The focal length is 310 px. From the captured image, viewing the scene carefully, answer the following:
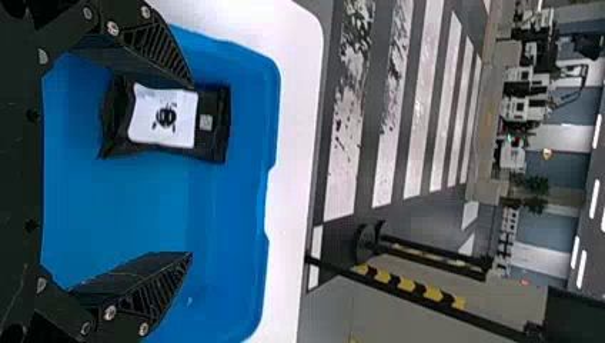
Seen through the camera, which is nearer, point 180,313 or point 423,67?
point 180,313

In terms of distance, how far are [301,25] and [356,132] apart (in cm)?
177.5

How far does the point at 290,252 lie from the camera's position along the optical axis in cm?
52.5

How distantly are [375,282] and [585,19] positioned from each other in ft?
29.758

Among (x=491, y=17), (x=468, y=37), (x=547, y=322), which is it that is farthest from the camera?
(x=491, y=17)

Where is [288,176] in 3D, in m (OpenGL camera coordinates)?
(-0.022, -0.010, -0.497)

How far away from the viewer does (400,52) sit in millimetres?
2627

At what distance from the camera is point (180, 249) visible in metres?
0.356

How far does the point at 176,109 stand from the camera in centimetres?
30.2

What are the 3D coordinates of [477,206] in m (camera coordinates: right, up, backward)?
(4.220, -0.876, -7.428)

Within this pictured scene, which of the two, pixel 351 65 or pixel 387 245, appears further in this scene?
pixel 387 245

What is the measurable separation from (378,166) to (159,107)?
2438 mm

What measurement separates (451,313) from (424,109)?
245.5cm

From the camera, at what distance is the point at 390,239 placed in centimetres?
269.8

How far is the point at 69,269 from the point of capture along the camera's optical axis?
0.268 m

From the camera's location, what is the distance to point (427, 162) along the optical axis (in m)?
3.687

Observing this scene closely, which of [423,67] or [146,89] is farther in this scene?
[423,67]

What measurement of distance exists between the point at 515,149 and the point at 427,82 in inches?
244.48

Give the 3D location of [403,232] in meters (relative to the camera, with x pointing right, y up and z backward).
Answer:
(1.086, -0.671, -3.342)

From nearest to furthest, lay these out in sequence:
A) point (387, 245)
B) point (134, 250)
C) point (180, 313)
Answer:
point (134, 250), point (180, 313), point (387, 245)

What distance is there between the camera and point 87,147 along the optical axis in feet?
0.880

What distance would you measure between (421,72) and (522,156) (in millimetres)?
6762

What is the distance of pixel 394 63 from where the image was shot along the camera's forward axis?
2.573m
